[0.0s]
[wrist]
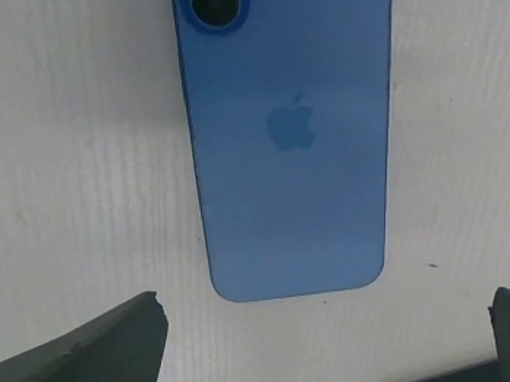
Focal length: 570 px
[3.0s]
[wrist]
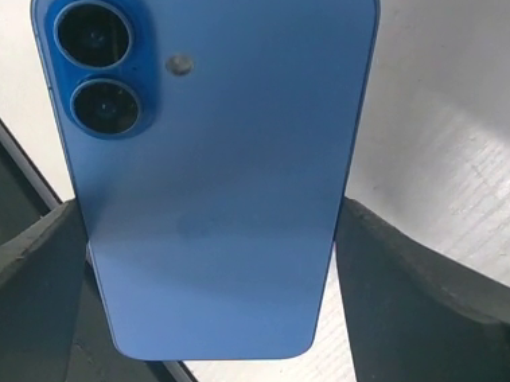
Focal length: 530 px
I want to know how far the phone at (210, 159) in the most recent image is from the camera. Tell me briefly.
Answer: Close to 12.8 cm.
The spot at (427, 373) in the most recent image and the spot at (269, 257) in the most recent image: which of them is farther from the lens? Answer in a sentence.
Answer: The spot at (269, 257) in the most recent image is further away.
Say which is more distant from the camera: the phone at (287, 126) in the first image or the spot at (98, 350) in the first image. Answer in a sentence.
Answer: My answer is the phone at (287, 126) in the first image.
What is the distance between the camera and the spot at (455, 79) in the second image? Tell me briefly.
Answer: About 17.8 cm from the camera.
